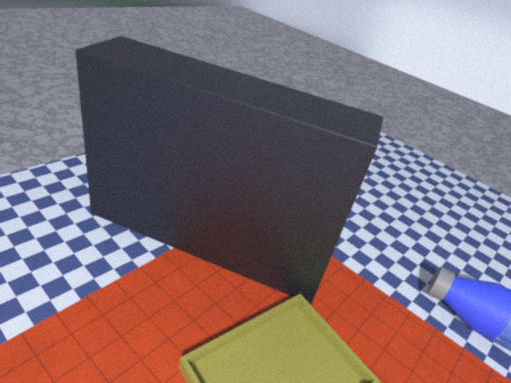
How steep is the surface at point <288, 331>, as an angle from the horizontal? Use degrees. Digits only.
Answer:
0
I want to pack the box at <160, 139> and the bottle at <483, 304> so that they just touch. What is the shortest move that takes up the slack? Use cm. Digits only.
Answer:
10.0
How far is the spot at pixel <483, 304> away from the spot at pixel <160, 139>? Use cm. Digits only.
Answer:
31.6
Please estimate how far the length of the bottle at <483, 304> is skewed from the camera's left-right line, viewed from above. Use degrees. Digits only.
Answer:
32
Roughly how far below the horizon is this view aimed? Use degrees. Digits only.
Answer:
36
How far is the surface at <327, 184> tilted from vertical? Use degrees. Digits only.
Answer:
0
